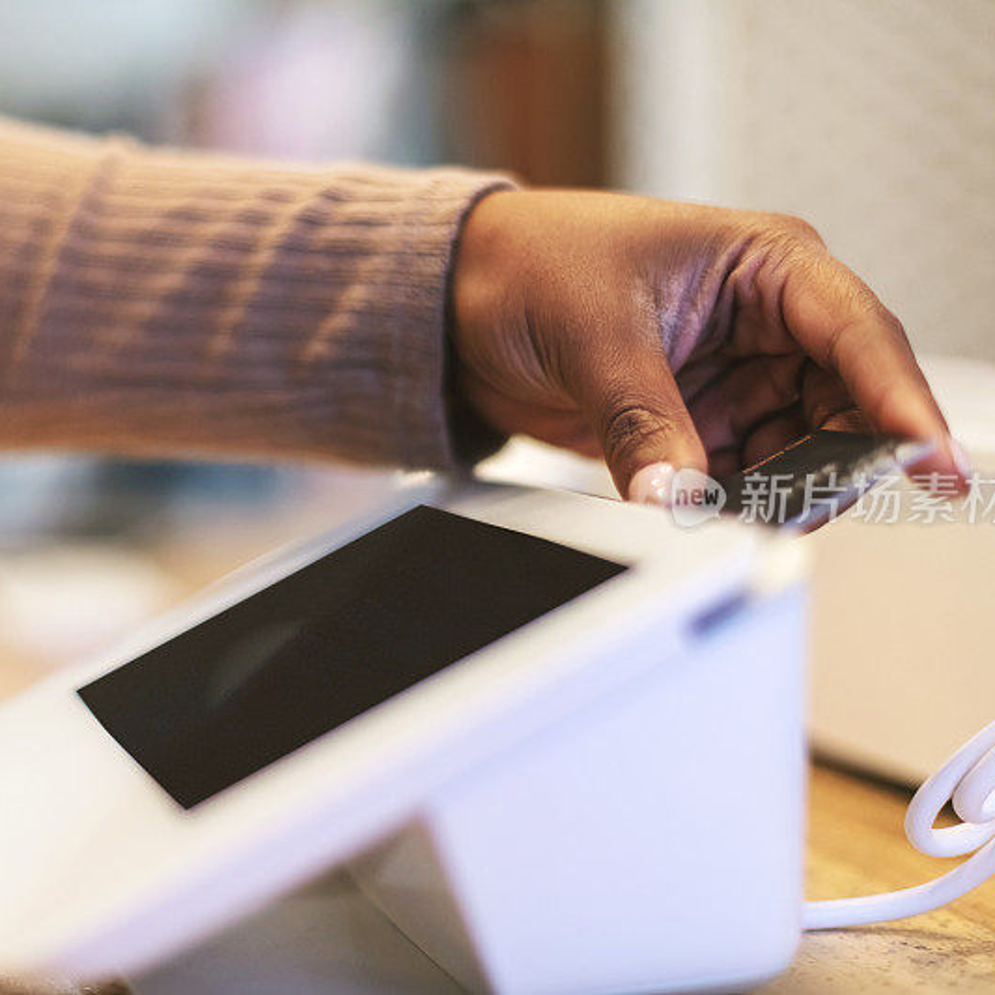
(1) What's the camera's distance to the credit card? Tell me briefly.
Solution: Depth: 0.435 m.
